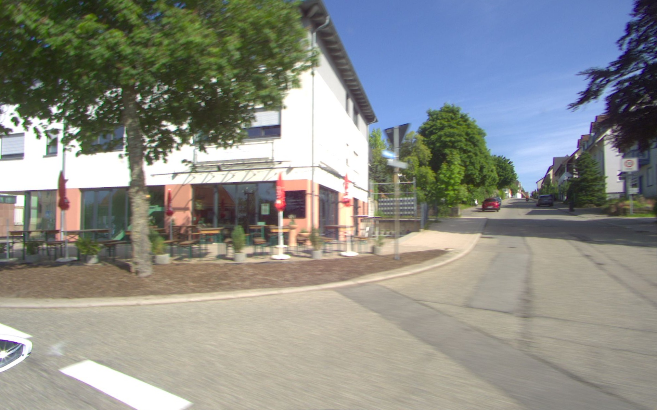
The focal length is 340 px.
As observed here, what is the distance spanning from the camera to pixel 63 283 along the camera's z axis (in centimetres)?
654

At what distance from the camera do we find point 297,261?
27.6 ft

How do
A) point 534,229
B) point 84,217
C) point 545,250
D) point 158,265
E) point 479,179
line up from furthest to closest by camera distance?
point 479,179 > point 534,229 > point 84,217 > point 545,250 > point 158,265

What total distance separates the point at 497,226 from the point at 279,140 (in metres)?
13.7

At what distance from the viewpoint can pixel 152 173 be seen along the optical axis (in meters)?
15.0

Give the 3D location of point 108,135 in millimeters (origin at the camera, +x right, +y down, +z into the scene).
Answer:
(-5042, -1672, 7682)

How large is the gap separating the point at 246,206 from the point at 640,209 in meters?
25.6

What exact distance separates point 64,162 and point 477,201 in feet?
169

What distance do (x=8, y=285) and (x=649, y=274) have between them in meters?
13.2

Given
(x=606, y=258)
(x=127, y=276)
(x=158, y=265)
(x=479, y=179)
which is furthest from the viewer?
(x=479, y=179)

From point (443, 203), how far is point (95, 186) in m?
24.4

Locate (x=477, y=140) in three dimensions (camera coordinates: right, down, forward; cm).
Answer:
(1497, -685, 3392)

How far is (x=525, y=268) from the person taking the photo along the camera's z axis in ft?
26.4

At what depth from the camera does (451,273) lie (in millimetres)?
7577

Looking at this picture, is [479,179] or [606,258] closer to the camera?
[606,258]

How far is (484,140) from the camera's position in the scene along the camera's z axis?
36055 mm

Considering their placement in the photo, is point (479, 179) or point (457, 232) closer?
point (457, 232)

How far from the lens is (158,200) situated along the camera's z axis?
862 inches

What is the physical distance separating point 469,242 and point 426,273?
17.9 feet

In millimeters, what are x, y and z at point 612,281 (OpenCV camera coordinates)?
(5619, 1329, 6660)

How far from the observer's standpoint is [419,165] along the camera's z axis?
36.7 metres

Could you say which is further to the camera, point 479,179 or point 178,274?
point 479,179

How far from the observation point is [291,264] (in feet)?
26.6
